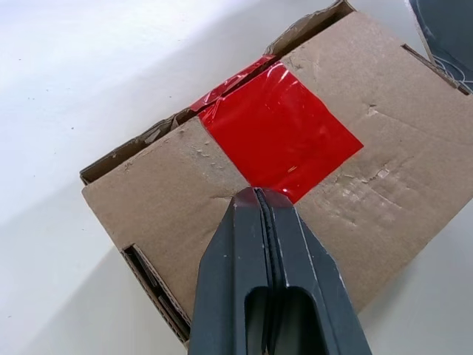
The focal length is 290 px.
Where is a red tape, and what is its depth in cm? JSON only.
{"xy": [281, 130], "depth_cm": 11.8}
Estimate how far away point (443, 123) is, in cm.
11.9
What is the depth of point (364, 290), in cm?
9.7
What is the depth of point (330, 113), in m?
0.121
